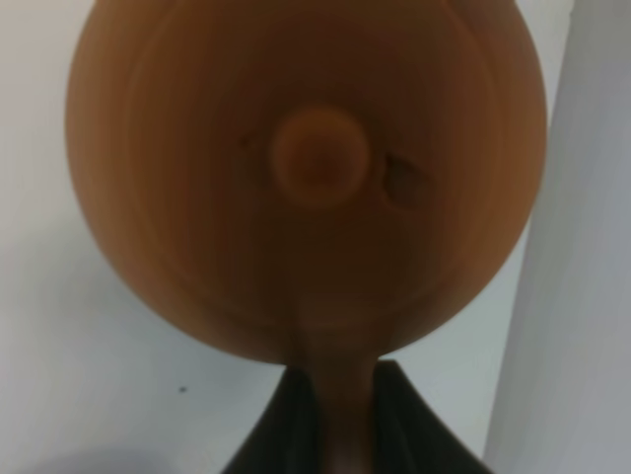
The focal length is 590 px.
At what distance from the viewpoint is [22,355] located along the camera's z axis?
7.00 inches

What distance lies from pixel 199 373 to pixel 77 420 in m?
0.043

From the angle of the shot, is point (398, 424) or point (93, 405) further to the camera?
point (93, 405)

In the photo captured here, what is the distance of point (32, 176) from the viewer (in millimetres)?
158

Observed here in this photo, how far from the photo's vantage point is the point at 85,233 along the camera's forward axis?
0.566 ft

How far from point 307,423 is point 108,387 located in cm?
12.8

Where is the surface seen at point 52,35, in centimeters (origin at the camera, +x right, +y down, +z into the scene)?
(-6.3, -5.0, 14.6)

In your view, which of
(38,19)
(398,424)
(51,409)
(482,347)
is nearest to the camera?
(398,424)

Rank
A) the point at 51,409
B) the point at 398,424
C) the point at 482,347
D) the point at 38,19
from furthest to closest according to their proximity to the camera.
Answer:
the point at 482,347
the point at 51,409
the point at 38,19
the point at 398,424

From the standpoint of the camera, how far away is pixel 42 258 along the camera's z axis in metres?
0.169

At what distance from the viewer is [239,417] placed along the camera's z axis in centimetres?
24.3

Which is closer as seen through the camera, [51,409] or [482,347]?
[51,409]

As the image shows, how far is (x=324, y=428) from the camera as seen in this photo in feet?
0.344

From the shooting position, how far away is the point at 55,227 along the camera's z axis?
167 mm

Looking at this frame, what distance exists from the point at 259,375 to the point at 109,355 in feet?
0.211

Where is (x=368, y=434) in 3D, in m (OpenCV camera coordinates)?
(0.010, 0.034, 0.105)

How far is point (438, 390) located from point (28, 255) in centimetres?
21.4

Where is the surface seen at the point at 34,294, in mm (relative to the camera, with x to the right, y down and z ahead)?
(-80, 15, 172)

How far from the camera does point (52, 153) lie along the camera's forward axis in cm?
15.8

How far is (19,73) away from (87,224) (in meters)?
0.044

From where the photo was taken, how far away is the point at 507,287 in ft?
0.999

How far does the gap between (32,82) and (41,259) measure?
4.9cm
